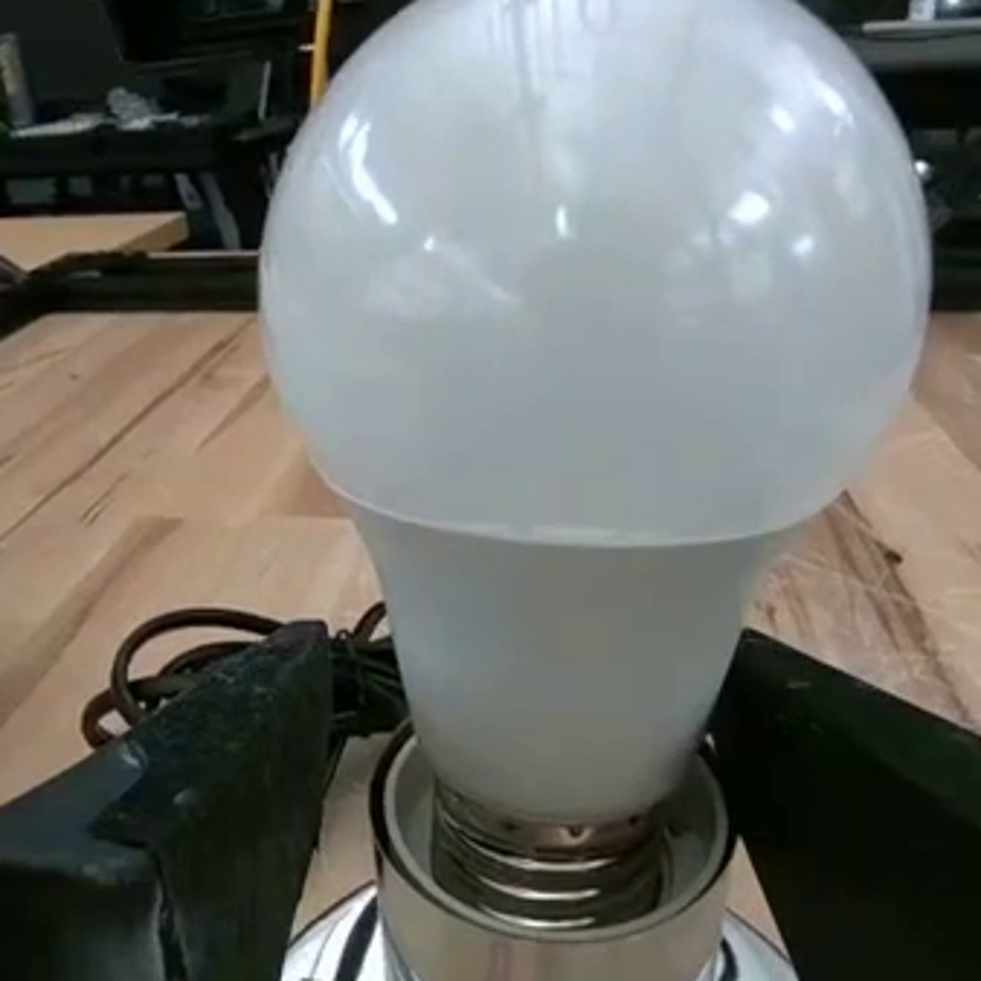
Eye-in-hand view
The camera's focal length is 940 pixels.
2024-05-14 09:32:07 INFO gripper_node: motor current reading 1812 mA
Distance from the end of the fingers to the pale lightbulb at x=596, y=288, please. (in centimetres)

The pale lightbulb at x=596, y=288 lies roughly 6.0 centimeters from the fingertips.

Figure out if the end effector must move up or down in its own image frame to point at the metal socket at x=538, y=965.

Judging by the wrist camera, the tool tip reaches alignment with the metal socket at x=538, y=965 by moving down.

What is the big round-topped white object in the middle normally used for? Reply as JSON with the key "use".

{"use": "giving light"}

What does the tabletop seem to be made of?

Light brown wood

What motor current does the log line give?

1812 mA

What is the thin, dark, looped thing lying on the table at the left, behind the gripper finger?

It is a coiled electrical cord.

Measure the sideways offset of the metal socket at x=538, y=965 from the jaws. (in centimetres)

Seen from the wrist camera, the metal socket at x=538, y=965 is offset from the fingertips by 0.2 centimeters right.

